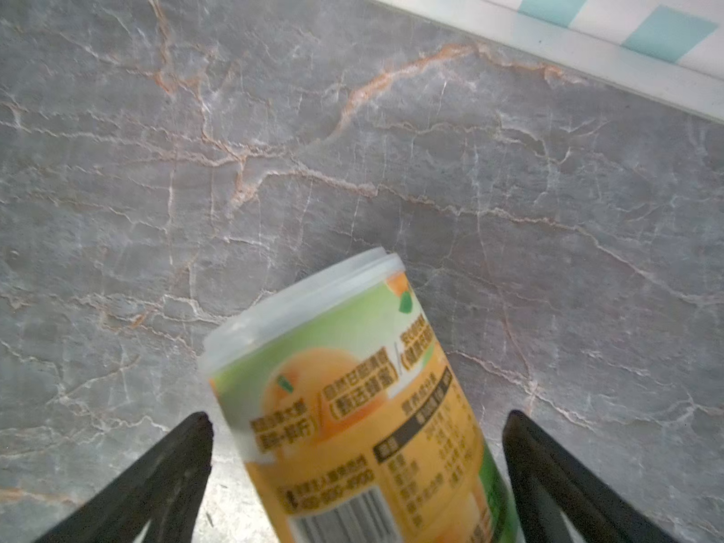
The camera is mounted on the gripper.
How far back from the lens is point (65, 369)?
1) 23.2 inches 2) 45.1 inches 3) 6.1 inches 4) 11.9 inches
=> 3
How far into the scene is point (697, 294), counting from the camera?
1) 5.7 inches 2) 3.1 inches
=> 1
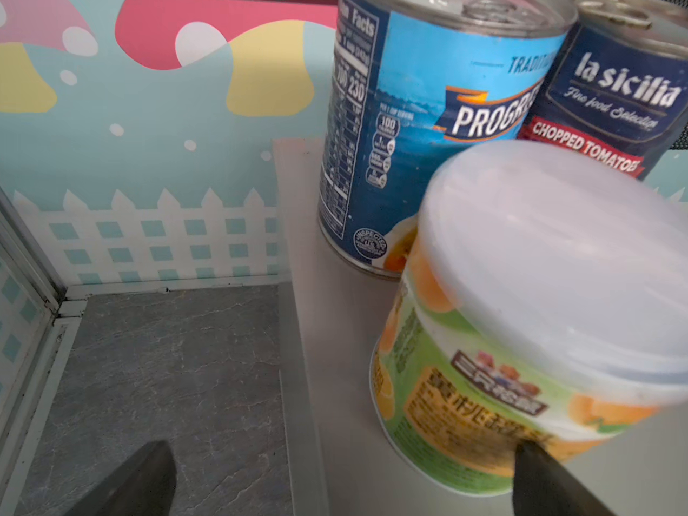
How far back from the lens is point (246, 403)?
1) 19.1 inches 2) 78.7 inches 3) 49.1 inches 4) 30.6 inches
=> 1
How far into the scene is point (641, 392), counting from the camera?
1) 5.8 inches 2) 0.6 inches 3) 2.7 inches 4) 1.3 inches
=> 3
